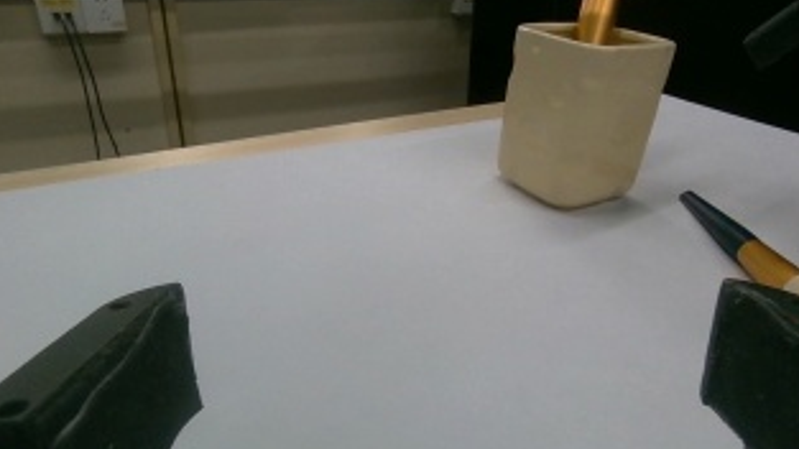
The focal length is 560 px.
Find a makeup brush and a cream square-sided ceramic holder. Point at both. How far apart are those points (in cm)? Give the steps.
Makeup brush: pixel (764, 261), depth ≈ 30.6 cm
Cream square-sided ceramic holder: pixel (585, 88), depth ≈ 33.4 cm
Gap in the image plane ≈ 13.8 cm
Depth gap = 33.4 - 30.6 = 2.8 cm
Total distance = √(gap in the image plane² + depth gap²) = √(13.8² + 2.8²) = 14.1 cm
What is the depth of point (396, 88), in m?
1.783
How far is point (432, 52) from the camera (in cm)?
179.5
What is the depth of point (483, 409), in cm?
22.2
